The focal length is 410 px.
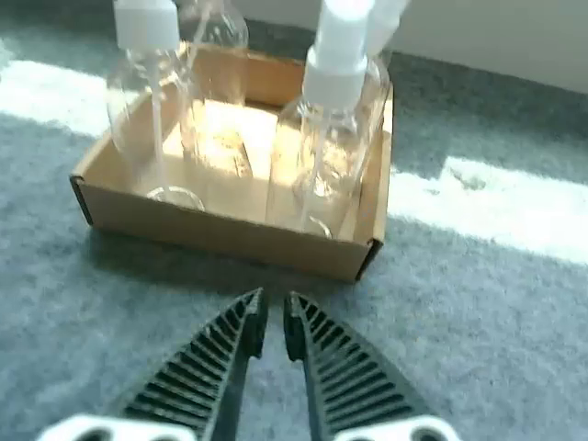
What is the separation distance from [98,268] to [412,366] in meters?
0.162

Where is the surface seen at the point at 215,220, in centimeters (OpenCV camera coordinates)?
(-4.3, 0.0, 20.1)

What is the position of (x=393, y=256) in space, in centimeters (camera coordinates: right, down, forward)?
(5.2, 2.1, 24.0)

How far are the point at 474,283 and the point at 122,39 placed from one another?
0.210 m

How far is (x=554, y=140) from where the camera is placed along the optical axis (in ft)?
1.128

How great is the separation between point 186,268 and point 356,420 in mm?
154

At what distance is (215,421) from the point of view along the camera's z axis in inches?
2.96

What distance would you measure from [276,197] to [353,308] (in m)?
0.070

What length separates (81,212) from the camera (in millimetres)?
232

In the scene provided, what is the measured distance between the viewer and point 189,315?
19.9 centimetres

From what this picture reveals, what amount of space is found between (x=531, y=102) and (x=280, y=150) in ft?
0.989

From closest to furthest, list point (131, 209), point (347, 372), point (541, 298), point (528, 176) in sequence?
point (347, 372) → point (131, 209) → point (541, 298) → point (528, 176)

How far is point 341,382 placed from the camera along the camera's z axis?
9.1 cm

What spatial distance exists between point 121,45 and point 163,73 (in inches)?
0.69

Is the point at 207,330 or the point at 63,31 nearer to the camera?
the point at 207,330

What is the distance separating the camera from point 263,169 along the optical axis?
0.273 metres

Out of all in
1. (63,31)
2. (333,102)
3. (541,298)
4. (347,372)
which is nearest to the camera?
(347,372)

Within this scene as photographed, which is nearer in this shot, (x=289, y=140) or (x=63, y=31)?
(x=289, y=140)

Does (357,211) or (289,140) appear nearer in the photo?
(289,140)

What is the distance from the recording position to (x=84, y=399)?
0.556ft

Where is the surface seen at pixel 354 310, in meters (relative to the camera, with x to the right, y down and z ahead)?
(0.026, 0.046, 0.213)

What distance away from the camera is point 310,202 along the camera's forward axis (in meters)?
0.199

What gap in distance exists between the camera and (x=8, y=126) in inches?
10.68
